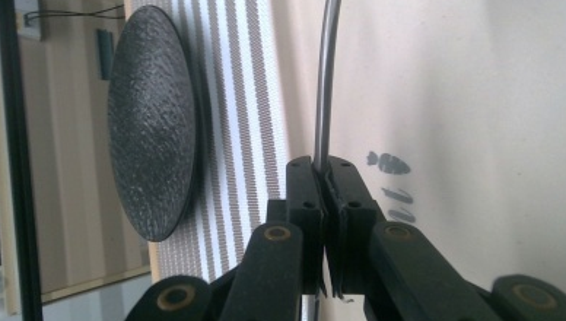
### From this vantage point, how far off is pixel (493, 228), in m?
0.106 meters

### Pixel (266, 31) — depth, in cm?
19.0 centimeters

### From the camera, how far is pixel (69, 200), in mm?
1125 millimeters

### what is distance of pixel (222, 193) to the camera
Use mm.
236 millimeters

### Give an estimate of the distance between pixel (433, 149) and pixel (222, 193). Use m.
0.157 meters

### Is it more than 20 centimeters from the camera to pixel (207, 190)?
Yep

